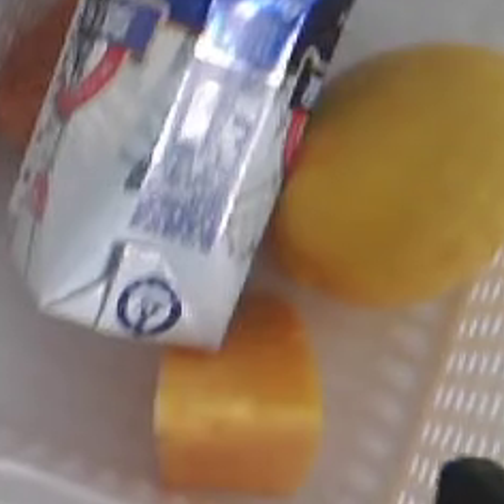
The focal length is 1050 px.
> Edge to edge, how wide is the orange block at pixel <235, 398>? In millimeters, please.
~33 mm
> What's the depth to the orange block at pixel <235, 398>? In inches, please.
~8.4 in
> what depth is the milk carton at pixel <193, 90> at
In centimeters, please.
~20.7 cm
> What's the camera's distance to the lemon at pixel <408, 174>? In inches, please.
~8.8 in
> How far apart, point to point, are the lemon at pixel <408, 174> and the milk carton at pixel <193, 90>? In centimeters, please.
~5.1 cm
